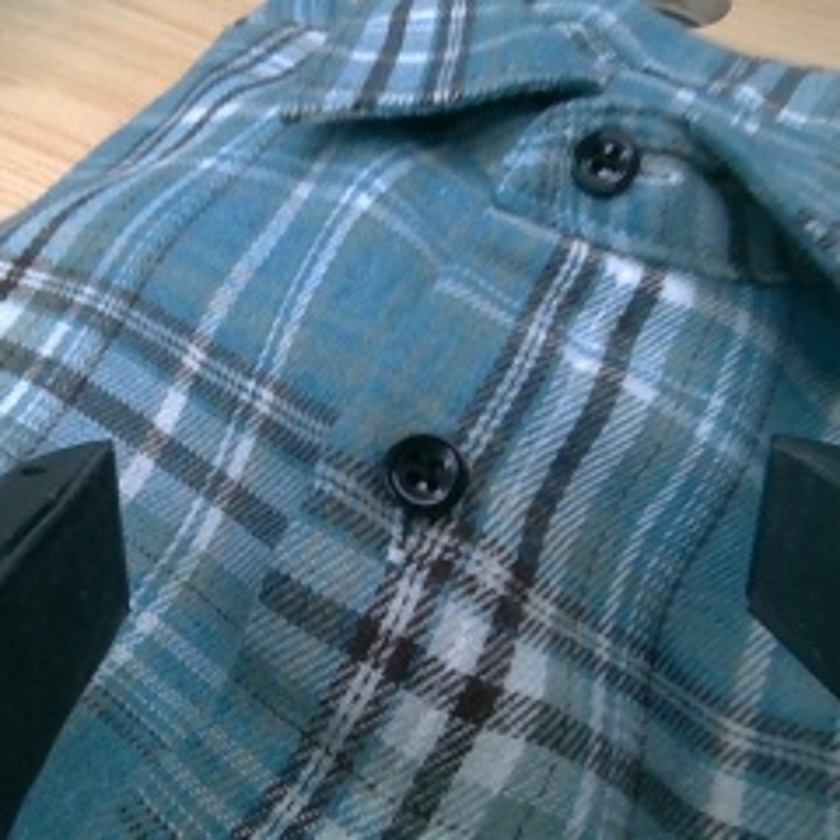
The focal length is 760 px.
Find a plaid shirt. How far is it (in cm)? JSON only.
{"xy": [320, 274], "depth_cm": 12.1}
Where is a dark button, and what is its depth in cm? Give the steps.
Pixel: (421, 463)
Edges: (395, 444), (454, 503)
Size in pixels = √((454 - 395)² + (503 - 444)²) = 83 px
Real size ≈ 1.1 cm
Distance from the camera = focal length · real size / size in pixels = 760 · 1.1 / 83 = 10.1 cm
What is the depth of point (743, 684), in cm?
11.0
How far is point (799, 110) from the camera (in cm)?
19.3
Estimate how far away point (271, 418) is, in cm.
11.5
